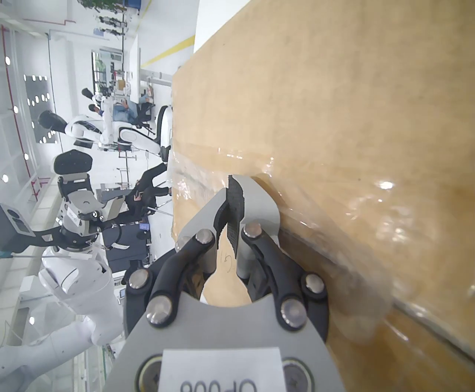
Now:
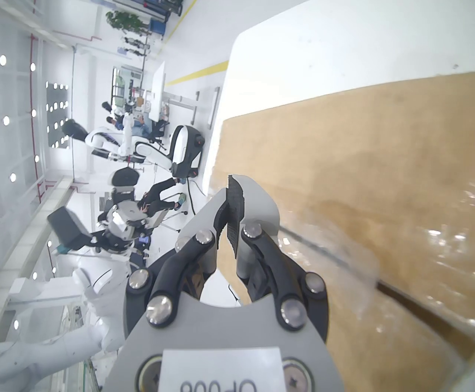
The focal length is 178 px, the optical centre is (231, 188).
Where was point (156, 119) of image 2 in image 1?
[137, 101]
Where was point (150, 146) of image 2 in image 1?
[135, 131]
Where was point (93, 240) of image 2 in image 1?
[48, 238]
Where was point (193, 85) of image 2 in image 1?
[175, 60]
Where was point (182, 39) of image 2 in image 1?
[159, 10]
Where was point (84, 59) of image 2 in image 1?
[60, 46]
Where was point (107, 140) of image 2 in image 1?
[88, 128]
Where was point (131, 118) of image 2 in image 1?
[111, 102]
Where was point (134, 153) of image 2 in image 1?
[119, 139]
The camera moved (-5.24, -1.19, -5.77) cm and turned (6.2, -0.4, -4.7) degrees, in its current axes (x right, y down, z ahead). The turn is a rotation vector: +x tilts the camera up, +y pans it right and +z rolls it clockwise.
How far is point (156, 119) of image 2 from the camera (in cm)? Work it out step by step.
Same point in image 1: (137, 101)
Lens distortion: small
With the camera's turn undone = (137, 101) rotated by (-6.2, 0.4, 4.7) degrees = (149, 117)
Parallax in x = 149 - 156 = -7 px, too small to triangulate
Depth by eye ~ 192.6 cm
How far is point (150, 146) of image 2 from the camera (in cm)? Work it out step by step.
Same point in image 1: (135, 131)
Lens distortion: small
With the camera's turn undone = (135, 131) rotated by (-6.2, 0.4, 4.7) degrees = (143, 144)
Parallax in x = 143 - 150 = -7 px, too small to triangulate
Depth by eye ~ 213.5 cm
